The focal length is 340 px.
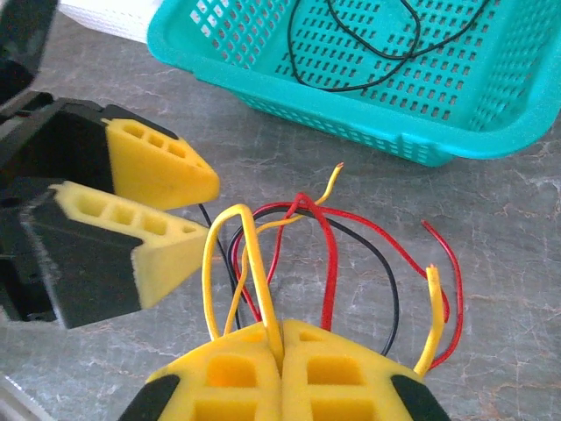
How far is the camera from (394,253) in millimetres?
259

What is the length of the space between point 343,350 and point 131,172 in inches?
5.90

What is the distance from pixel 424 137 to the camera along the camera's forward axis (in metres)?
0.171

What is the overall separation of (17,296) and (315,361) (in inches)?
5.07

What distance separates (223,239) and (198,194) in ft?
0.368

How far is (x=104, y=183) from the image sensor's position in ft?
0.597

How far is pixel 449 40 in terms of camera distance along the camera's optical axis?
286 mm

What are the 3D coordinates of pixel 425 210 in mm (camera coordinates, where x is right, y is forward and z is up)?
(109, 264, -2)

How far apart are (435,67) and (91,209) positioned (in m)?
0.289

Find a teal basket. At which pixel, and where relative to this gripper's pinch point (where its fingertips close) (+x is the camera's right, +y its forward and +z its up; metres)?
[421,140], offset (0.069, 0.080, 0.069)

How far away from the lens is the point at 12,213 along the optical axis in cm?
11.2

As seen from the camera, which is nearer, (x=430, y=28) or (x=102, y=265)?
(x=102, y=265)

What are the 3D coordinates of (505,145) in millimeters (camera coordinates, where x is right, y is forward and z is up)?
(105, 161, 30)

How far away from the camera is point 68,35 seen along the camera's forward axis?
1.449 ft

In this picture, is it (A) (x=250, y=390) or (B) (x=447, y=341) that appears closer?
(A) (x=250, y=390)

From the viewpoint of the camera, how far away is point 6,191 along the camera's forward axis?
0.385ft

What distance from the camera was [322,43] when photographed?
1.084 feet

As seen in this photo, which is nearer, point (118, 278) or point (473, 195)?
point (118, 278)
